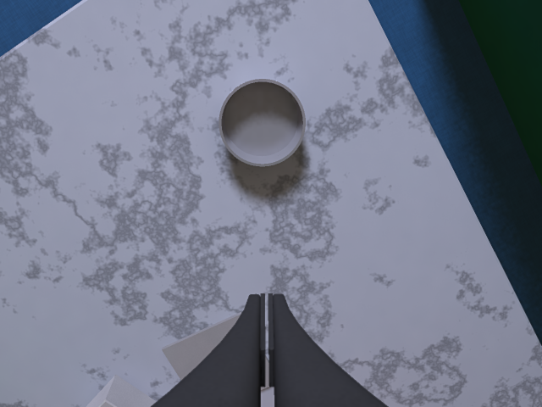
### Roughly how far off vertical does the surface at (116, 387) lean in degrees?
1

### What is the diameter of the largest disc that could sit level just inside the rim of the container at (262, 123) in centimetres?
4.5

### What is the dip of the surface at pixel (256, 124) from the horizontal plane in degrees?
0

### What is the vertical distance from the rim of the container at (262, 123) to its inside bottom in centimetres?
1.8

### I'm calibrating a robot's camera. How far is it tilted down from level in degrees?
73

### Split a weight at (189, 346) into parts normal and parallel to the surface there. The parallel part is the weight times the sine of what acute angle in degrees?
0

